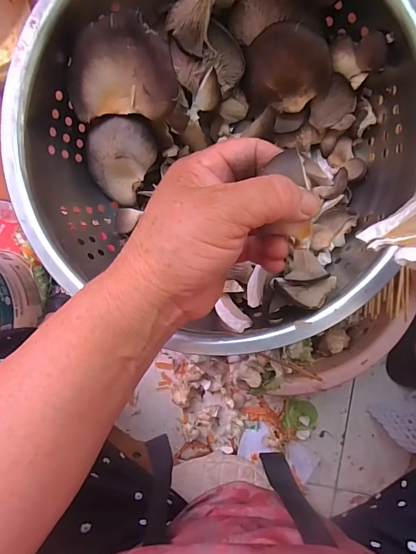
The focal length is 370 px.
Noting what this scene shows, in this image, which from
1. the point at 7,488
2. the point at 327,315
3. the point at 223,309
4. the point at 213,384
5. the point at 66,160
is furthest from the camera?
the point at 213,384

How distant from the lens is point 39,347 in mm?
192

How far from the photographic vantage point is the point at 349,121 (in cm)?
34.9

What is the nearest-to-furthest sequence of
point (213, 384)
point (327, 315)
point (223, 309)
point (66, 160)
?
1. point (327, 315)
2. point (223, 309)
3. point (66, 160)
4. point (213, 384)

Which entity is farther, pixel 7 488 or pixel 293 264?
pixel 293 264

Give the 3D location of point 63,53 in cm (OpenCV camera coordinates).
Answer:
(-13.1, -20.3, 33.6)

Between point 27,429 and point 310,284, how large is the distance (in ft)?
0.771

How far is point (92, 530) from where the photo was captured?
11.63 inches

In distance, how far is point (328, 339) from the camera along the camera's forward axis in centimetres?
54.1

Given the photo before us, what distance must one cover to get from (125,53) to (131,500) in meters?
0.387

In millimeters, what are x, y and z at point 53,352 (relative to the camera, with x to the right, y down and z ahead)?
(-78, 38, 186)

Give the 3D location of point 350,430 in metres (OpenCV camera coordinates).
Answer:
(0.265, 0.285, 0.686)

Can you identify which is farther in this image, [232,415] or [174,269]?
[232,415]

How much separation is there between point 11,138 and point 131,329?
0.750 feet

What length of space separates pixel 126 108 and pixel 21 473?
291mm

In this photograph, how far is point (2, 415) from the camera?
0.179 meters

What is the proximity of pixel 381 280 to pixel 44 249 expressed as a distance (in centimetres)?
28.0

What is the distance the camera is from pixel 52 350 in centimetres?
18.7

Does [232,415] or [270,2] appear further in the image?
[232,415]

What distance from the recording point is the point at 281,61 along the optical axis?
13.08 inches

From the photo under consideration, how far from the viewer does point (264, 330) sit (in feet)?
1.027

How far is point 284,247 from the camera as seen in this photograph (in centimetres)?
21.6

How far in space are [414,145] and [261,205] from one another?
0.213 metres
